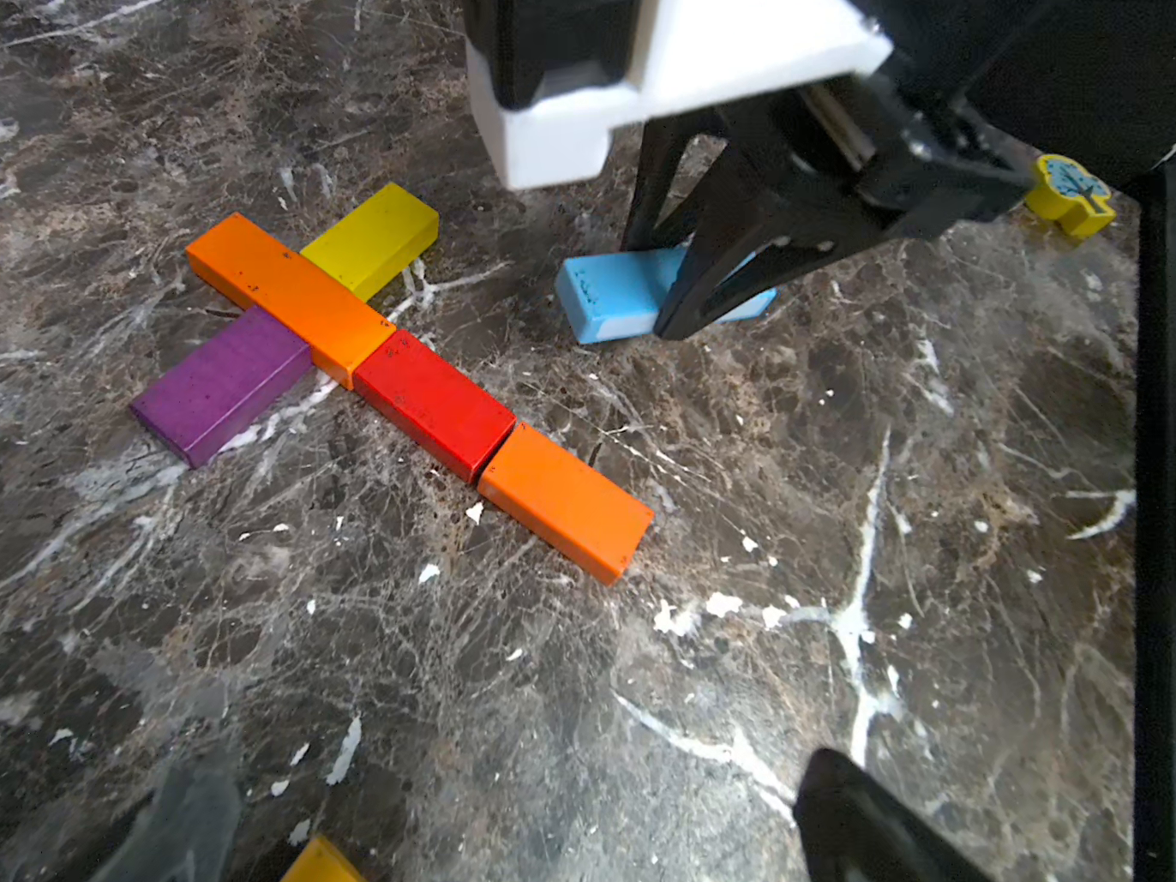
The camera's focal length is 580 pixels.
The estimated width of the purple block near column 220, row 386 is 32 millimetres.
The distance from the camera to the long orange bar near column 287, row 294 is 235 millimetres.
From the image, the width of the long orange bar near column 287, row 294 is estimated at 28 millimetres.
